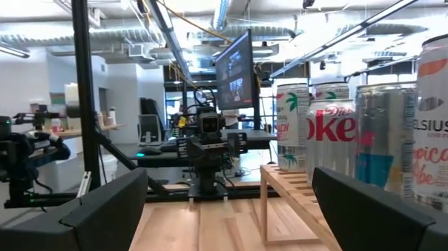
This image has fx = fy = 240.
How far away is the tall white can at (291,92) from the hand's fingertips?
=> Roughly 34.3 centimetres.
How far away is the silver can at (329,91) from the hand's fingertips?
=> Roughly 37.9 centimetres.
